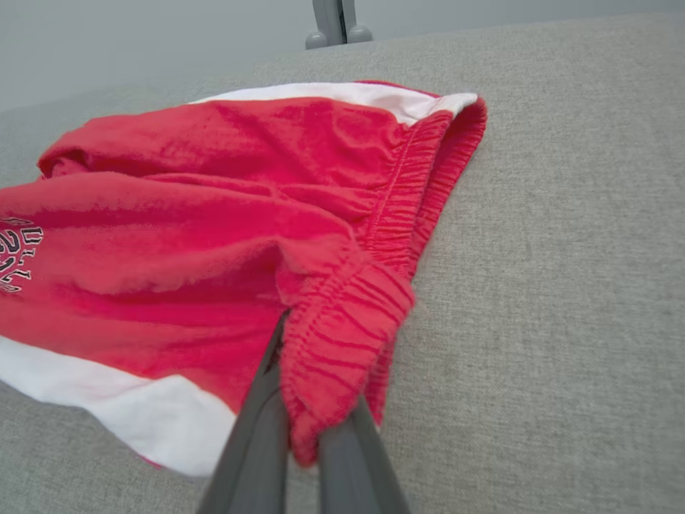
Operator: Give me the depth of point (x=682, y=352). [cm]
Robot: I'd estimate 12.1cm.
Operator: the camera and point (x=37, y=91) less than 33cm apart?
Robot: no
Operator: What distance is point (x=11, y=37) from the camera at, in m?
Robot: Depth: 0.604m.
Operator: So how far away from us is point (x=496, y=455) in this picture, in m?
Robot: It's roughly 0.111m from the lens.
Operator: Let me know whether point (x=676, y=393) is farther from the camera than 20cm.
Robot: no
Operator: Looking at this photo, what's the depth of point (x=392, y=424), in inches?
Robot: It's roughly 4.7in from the lens.
